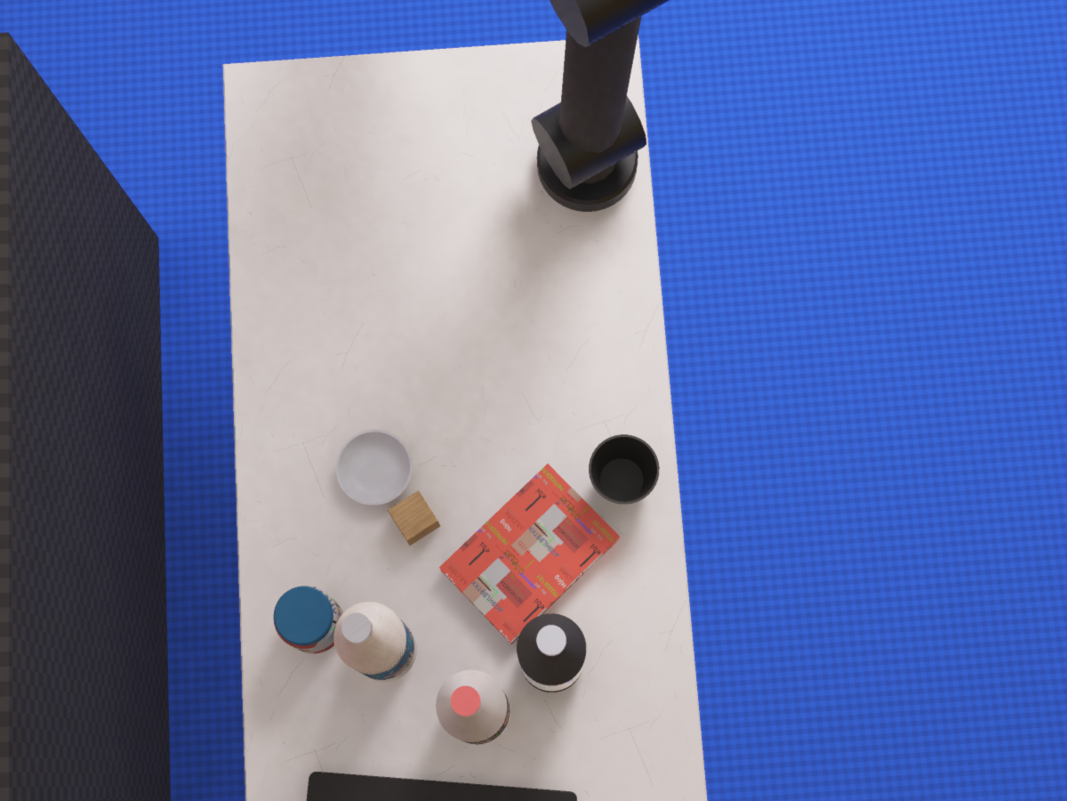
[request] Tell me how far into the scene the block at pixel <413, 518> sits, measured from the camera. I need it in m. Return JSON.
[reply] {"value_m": 2.00}
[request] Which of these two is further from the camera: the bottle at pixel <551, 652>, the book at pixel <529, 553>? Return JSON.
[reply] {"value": "book"}
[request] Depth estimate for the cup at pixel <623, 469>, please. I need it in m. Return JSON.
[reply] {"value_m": 2.05}
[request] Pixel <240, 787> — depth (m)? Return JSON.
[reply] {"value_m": 2.65}
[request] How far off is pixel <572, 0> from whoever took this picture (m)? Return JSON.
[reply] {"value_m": 1.55}
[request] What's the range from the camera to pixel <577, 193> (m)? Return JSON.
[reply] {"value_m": 2.09}
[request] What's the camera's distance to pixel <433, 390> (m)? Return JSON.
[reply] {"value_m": 2.08}
